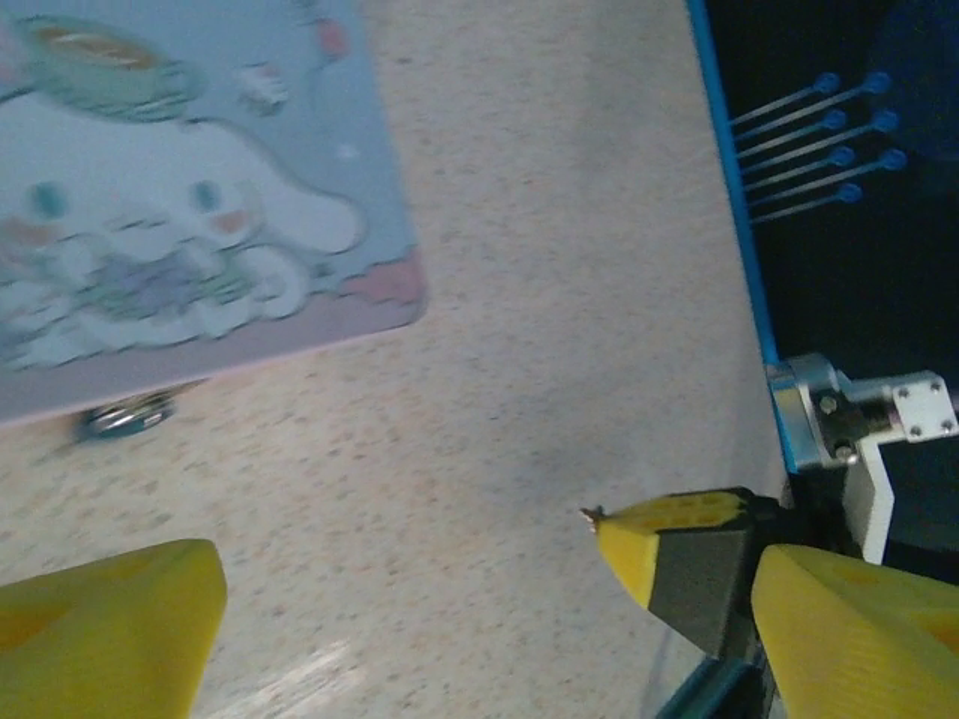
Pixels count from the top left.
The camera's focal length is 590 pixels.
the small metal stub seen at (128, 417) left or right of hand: left
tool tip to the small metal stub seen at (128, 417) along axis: 7.4 cm
